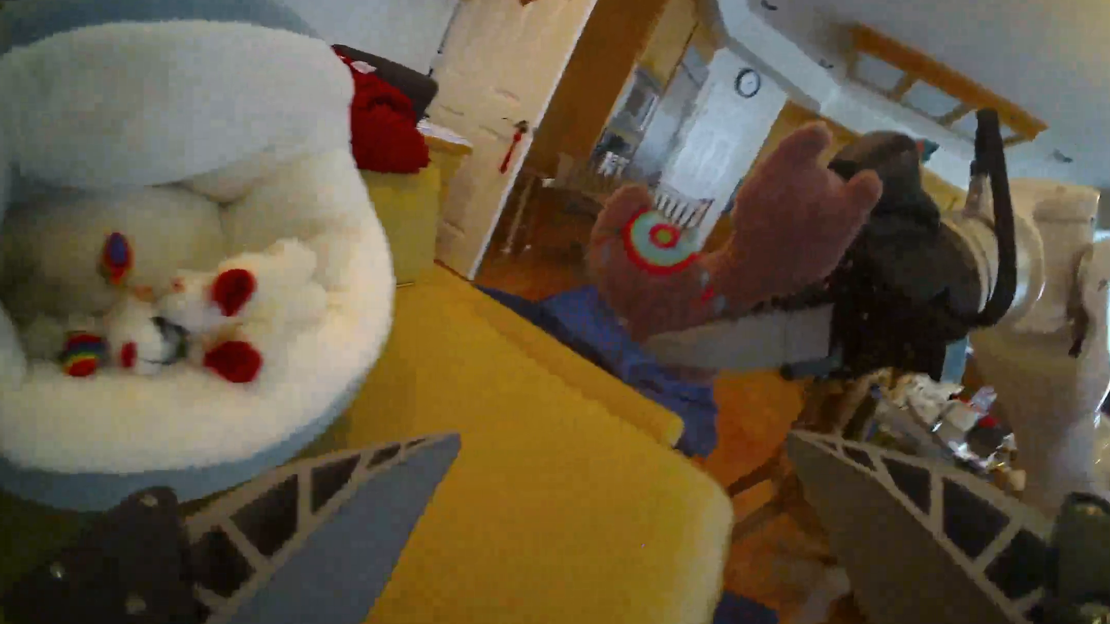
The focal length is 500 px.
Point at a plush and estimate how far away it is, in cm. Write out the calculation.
Location: (799, 213)
Opposite edges: (594, 279), (880, 185)
Size in the image = sqrt((880 - 594)**2 + (279 - 185)**2) = 301 px
Actual size ~ 11.1 cm
Distance from the camera = focal length * actual size / size in the image = 500 * 11.1 / 301 = 18.4 cm
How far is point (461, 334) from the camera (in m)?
0.79
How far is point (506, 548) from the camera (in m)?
0.46
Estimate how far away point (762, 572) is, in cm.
171.9
